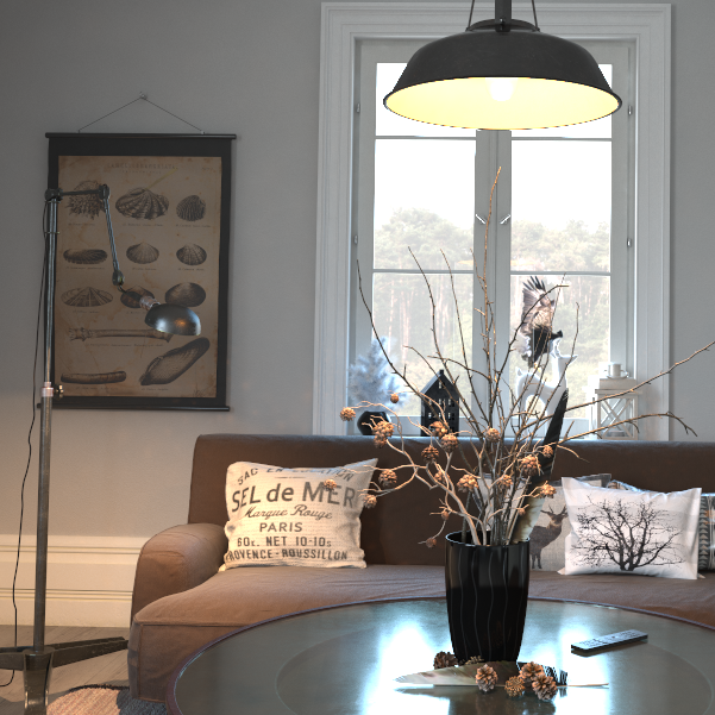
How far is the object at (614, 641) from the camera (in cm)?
239.3
